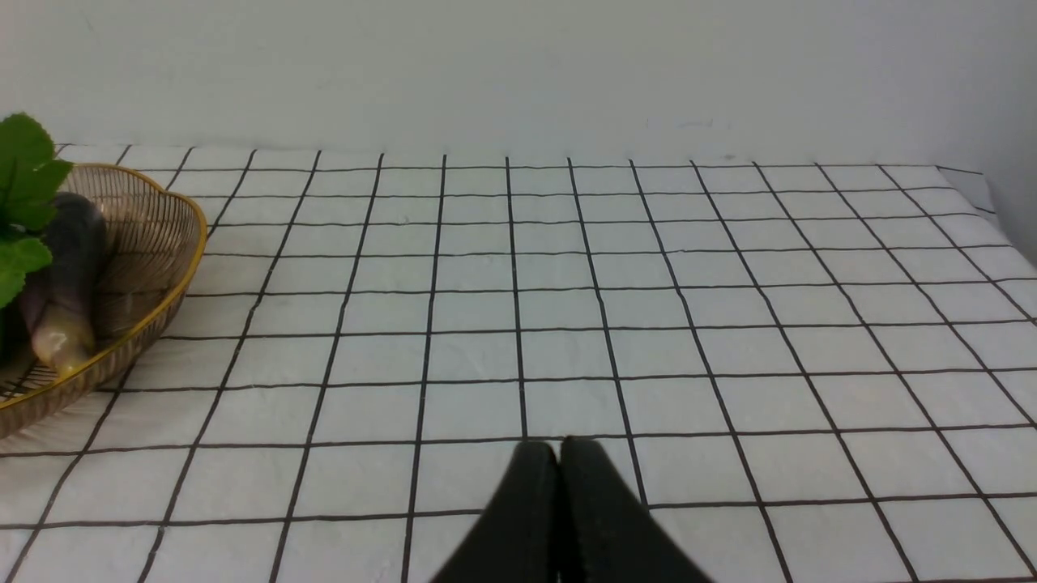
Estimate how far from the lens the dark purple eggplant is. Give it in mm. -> 348 mm.
